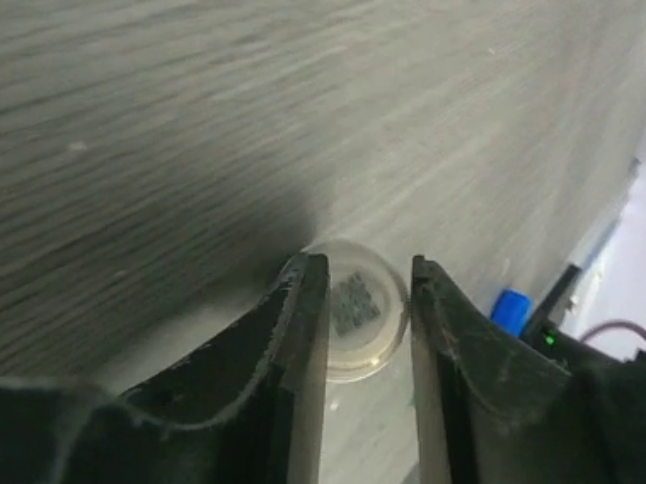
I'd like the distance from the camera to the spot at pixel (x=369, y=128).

15.8cm

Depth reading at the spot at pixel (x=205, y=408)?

7.1cm

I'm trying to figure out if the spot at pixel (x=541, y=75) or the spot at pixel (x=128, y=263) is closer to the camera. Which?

The spot at pixel (x=128, y=263)

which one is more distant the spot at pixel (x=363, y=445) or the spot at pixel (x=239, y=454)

The spot at pixel (x=363, y=445)

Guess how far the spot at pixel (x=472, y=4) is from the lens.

17.7cm

